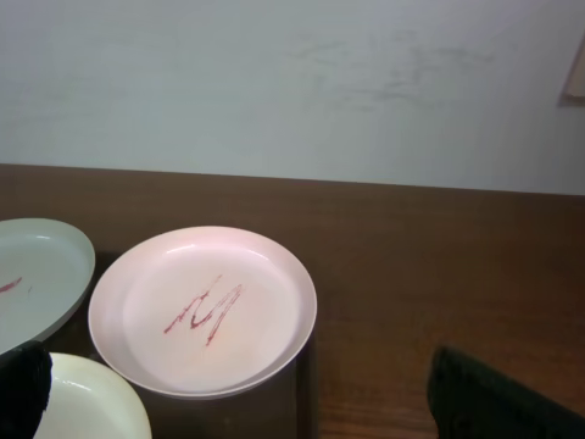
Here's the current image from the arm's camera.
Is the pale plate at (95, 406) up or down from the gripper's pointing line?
Down
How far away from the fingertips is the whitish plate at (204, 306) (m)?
0.256 meters
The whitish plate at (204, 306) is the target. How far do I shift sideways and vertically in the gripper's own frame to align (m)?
0.030 meters to the left / 0.143 meters down
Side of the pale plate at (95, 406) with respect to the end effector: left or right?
Left
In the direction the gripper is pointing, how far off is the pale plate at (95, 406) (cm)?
11.3 centimeters
